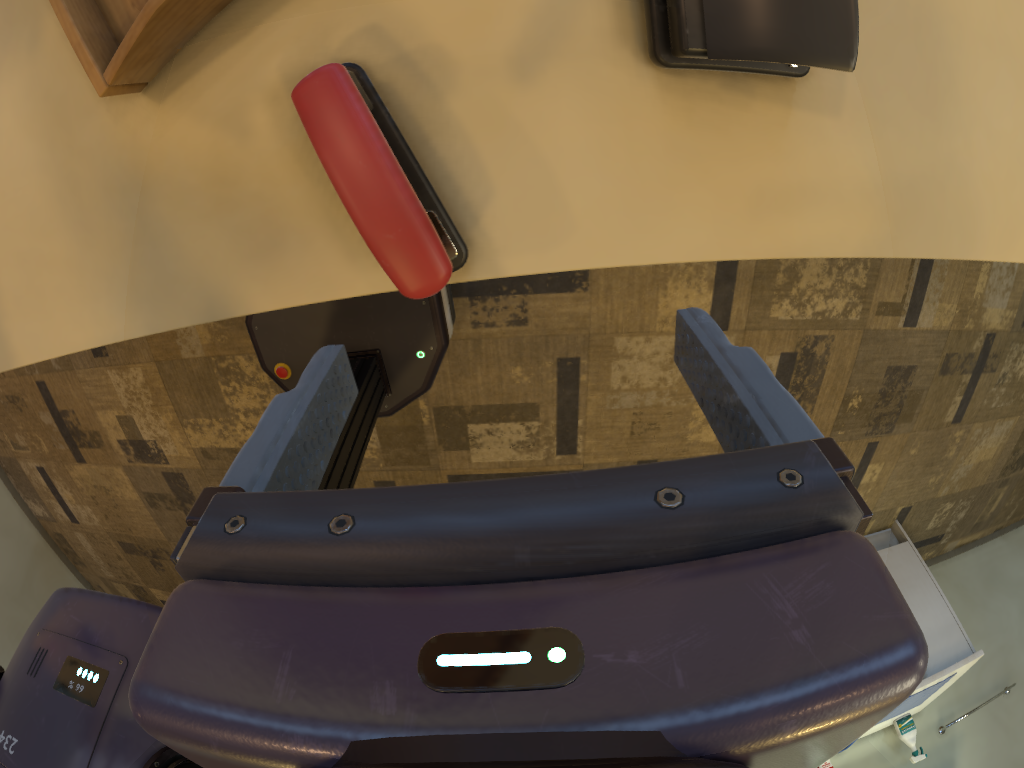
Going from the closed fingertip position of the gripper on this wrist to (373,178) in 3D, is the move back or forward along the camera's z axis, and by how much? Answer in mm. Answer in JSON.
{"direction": "forward", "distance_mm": 63}

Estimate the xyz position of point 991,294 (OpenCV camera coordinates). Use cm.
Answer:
(194.4, -36.3, 131.3)

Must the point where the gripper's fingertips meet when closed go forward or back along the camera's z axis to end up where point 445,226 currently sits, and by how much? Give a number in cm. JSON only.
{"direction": "forward", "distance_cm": 12.5}

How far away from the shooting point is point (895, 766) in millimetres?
1344

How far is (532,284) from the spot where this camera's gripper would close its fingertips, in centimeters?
121.1

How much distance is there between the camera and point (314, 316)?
110.1 cm

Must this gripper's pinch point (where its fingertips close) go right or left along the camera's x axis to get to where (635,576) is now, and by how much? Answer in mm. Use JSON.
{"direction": "right", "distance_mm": 16}

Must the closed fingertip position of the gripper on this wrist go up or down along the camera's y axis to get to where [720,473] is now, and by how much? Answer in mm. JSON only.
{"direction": "down", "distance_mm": 25}

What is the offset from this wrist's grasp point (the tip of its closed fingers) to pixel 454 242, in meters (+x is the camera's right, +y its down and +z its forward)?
(-0.035, -0.076, 0.130)

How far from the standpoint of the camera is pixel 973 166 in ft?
0.825

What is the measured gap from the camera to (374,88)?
0.244 metres

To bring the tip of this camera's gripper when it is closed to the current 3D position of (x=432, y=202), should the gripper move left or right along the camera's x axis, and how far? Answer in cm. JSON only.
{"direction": "left", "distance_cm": 4.7}

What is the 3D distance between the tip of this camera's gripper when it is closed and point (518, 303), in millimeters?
1229

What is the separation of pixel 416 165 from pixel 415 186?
0.013 m

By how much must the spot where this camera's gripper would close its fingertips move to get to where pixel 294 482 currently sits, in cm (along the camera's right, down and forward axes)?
(-5.4, 3.6, -4.9)

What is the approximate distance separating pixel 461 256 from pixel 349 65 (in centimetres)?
13.8

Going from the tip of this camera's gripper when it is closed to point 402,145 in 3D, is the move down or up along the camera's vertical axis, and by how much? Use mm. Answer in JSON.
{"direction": "up", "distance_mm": 128}

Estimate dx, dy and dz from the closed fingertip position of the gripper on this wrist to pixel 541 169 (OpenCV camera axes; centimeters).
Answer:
(1.8, -11.8, 11.4)

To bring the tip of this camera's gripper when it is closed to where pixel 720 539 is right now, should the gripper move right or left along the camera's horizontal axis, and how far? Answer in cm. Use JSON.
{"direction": "right", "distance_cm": 2.9}
